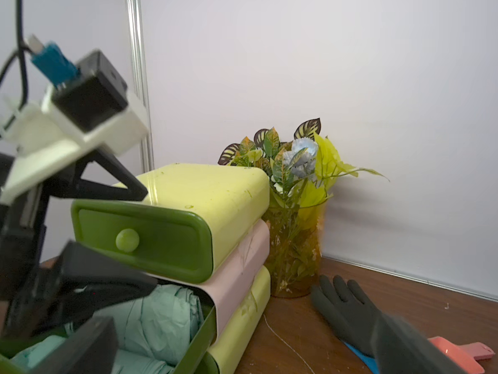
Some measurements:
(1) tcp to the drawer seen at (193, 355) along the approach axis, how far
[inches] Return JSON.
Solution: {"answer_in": 4.3}
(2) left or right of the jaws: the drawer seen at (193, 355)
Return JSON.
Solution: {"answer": "left"}
